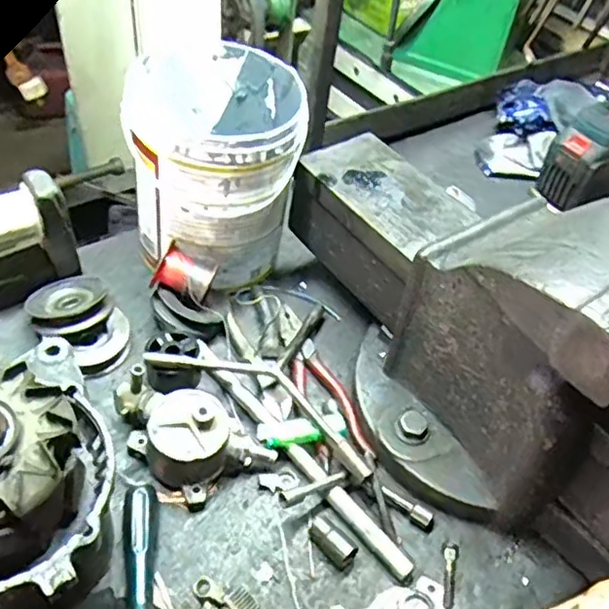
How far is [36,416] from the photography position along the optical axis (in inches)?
14.27

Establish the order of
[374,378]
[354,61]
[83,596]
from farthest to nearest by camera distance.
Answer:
[354,61], [374,378], [83,596]

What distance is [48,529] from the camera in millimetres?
369

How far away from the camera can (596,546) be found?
0.48m

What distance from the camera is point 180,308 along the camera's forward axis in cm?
62.4

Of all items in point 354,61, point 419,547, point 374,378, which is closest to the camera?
point 419,547

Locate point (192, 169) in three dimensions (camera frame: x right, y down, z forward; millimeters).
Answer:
(-102, -122, 571)

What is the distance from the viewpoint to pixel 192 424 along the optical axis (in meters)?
0.52

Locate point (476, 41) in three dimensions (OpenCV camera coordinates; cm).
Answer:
(31.3, -47.9, 114.5)

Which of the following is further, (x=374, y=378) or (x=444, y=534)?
(x=374, y=378)

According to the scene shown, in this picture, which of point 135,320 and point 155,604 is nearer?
point 155,604

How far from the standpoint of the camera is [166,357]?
575mm

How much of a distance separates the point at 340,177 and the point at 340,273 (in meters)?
0.10

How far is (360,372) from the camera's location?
611 mm

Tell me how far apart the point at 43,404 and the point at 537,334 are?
0.30 m

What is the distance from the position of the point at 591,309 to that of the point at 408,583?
27.5cm

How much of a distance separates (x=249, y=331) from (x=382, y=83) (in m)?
0.78

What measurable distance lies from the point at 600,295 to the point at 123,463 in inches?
16.10

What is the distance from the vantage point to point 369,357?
2.043 feet

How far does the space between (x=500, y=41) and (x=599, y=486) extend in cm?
89.3

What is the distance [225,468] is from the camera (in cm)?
55.4

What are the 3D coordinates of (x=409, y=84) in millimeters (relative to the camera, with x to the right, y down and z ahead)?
(201, -424, 1209)

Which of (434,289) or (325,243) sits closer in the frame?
(434,289)
